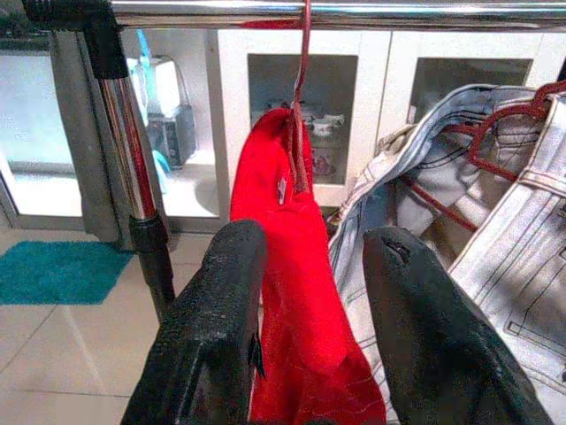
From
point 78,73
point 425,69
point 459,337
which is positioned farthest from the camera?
point 78,73

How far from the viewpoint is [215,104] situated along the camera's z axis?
2.795 ft

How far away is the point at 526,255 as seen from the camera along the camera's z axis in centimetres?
27.1

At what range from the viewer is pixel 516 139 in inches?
11.68

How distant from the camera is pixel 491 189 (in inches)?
13.12

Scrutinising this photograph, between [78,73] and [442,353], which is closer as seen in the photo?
[442,353]

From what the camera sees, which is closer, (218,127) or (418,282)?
(418,282)

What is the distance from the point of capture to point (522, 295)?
0.276 m

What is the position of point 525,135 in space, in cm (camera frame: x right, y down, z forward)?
(19.6, -6.5, 28.9)

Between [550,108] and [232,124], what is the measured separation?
68.6cm

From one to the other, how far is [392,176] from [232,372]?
304mm

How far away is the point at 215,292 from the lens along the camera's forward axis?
6.6 cm

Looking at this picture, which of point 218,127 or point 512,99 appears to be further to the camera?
point 218,127

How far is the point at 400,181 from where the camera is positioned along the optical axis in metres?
0.419

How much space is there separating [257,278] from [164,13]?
22.6 cm

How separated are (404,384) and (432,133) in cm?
32.8

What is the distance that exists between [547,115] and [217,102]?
701 millimetres

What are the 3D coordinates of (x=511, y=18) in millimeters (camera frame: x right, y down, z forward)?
(144, -125, 226)

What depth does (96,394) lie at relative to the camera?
92.2 centimetres

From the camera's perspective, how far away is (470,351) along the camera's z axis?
5.8cm

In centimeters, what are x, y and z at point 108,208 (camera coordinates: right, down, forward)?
(-59.2, -2.2, 120.0)

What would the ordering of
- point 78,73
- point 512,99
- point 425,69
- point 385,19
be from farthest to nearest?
point 78,73 > point 425,69 > point 512,99 > point 385,19

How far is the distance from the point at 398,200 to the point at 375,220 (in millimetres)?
38
